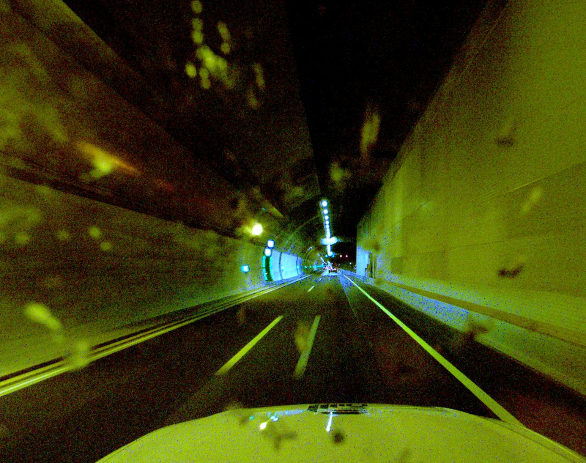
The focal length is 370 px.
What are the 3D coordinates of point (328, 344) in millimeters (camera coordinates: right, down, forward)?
(737, 2188, 7038)

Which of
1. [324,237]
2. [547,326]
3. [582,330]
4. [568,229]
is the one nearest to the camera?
[582,330]

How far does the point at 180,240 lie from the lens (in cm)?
1395

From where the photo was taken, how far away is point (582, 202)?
16.8 ft

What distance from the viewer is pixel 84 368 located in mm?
5861

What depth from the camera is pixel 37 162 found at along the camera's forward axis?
7.33 metres

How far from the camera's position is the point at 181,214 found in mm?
13409

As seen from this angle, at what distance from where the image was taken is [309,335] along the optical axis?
795cm

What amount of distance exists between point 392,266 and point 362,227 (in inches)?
1032

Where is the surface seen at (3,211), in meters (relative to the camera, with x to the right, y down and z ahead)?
(-4.84, -0.29, 6.89)

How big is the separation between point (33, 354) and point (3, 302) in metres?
1.00

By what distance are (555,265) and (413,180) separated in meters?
12.2

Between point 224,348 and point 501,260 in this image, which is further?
point 501,260

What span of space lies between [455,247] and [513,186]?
385 centimetres

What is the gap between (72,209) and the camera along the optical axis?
8.43 m

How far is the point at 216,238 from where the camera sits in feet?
58.1

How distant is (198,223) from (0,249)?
8.47 meters

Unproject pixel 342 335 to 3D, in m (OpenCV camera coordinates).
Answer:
(1.11, 2.25, 7.83)

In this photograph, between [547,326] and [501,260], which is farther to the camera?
[501,260]

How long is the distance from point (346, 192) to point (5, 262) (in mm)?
28393

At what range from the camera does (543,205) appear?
618cm

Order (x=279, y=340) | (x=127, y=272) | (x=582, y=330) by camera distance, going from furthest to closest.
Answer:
(x=127, y=272) > (x=279, y=340) > (x=582, y=330)

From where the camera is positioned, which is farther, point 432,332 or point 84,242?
point 84,242
